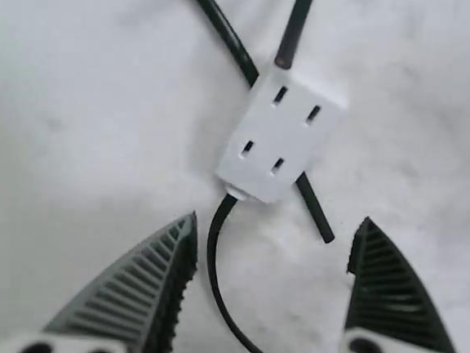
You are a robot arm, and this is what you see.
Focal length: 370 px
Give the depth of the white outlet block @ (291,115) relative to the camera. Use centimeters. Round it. The camera is 12 cm from the white outlet block @ (291,115).
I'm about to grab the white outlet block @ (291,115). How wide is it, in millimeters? 29 mm
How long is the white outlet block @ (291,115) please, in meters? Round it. Estimated 0.05 m.
